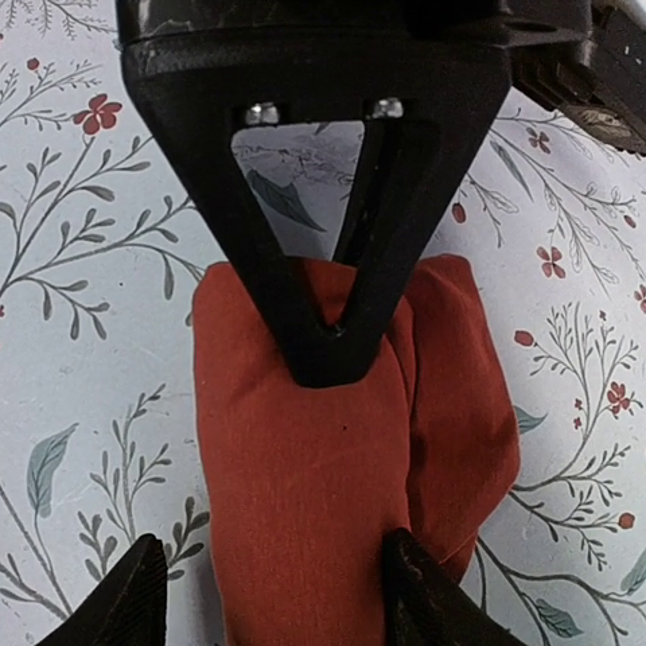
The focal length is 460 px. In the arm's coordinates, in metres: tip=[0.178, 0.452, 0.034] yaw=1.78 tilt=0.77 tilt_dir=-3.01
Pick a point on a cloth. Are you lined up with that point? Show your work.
Cloth: pixel (312, 471)
Spot straight below the gripper: (272, 554)
Error right in the picture ≈ 0.008 m
Error up in the picture ≈ 0.019 m
Picture right, in the arm's axes = (cos(yaw), sin(yaw)) = (cos(1.78), sin(1.78)) = (-0.208, 0.978)
Picture up, in the arm's axes = (-sin(yaw), cos(yaw)) = (-0.978, -0.208)
Move = error right × picture right + error up × picture up = 0.008 × (-0.208, 0.978) + 0.019 × (-0.978, -0.208) = (-0.020, 0.004) m
New position = tip + move = (0.178, 0.452) + (-0.020, 0.004) = (0.158, 0.456) m
Distance to move = √((-0.020)² + 0.004²) = 0.02040 m
Lined up (within 0.02 m)? 0.02040 ≥ 0.02, so no
